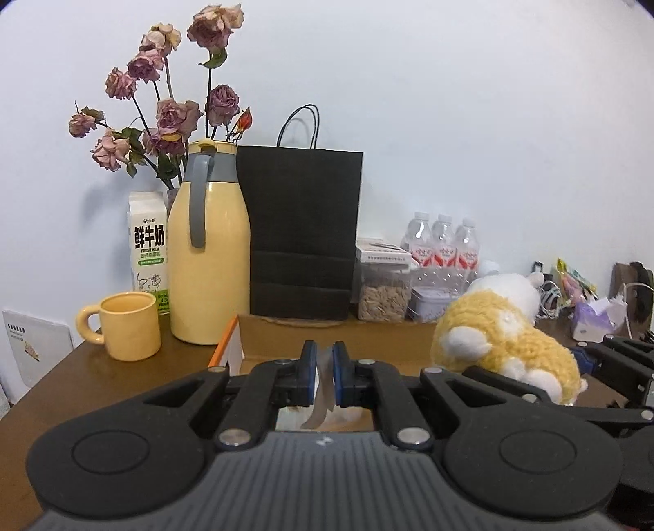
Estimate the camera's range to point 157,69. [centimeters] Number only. 35.2
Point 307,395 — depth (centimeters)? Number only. 9.4
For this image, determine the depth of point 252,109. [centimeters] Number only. 59.1
